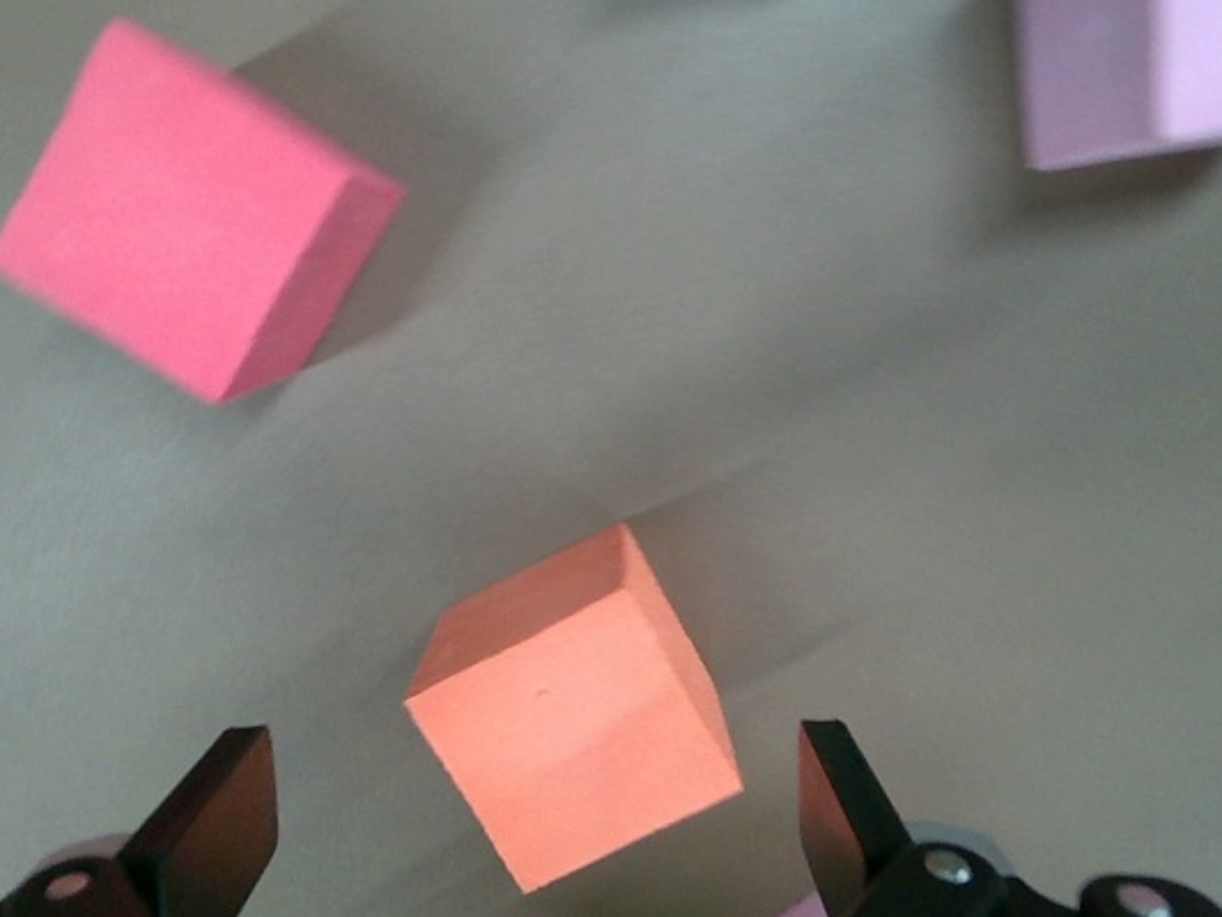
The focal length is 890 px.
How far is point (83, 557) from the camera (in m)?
0.27
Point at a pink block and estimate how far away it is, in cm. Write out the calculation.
Position in the image: (189, 224)
Edge pixels: (52, 140), (335, 307)
Size in pixels = sqrt((335 - 52)**2 + (307 - 140)**2) = 329 px
Actual size ~ 7.5 cm
Distance from the camera = focal length * actual size / size in pixels = 890 * 7.5 / 329 = 20.3 cm
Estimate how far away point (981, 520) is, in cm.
26.7
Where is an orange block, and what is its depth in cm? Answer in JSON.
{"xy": [561, 697], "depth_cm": 21.1}
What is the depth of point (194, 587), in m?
0.27
